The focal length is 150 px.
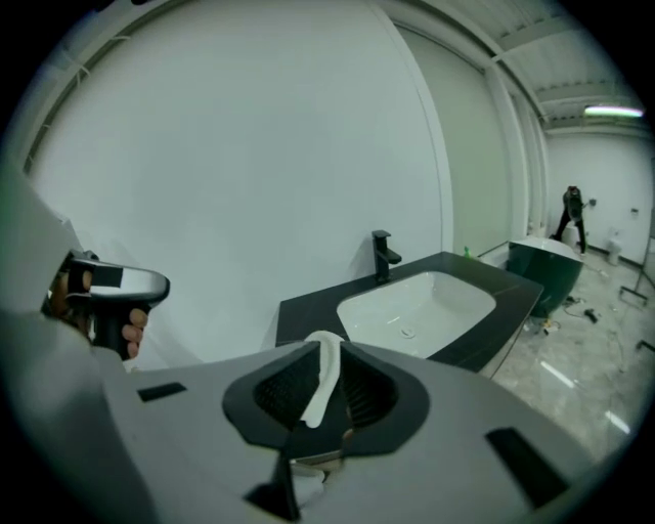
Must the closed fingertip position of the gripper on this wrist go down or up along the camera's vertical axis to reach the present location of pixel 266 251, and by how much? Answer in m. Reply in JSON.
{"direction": "up", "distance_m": 0.091}

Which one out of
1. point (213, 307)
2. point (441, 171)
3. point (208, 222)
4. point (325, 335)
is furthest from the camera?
point (441, 171)

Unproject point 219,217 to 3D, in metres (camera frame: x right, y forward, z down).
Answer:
(-0.353, 0.429, -0.145)

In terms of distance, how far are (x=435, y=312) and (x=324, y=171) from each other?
24.83 inches

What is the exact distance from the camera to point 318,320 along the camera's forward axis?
1.371 feet

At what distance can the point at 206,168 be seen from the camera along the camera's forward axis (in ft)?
1.225

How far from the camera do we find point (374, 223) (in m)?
0.555

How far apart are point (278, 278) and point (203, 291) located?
0.296m

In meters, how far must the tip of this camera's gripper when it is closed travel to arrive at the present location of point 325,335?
0.172

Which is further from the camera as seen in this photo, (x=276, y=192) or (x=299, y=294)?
(x=299, y=294)

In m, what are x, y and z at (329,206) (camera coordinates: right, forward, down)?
(0.000, 0.504, -0.190)

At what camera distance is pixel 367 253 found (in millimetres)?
581

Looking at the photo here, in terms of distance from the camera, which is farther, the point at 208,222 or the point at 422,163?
the point at 422,163

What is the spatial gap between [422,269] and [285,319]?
1.780ft

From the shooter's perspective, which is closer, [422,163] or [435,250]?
[422,163]

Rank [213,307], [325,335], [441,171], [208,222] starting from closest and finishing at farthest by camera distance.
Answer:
[325,335] → [208,222] → [213,307] → [441,171]

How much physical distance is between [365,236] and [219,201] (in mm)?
518

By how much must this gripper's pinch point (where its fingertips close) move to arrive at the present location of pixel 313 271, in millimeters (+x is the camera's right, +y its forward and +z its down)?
(-48, 448, -19)

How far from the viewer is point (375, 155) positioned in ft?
1.592

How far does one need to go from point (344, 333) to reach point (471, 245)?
1.274 m

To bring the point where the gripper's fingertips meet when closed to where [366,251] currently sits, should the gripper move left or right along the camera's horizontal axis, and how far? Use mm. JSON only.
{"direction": "right", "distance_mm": 152}

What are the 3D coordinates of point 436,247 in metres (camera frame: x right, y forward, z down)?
(0.516, 0.654, -0.073)

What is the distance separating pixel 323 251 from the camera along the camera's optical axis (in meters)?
0.542

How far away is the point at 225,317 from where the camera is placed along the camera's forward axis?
0.524 m

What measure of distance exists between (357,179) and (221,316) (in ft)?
2.378

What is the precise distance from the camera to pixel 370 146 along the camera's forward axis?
47.4 cm

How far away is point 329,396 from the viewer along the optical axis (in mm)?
197
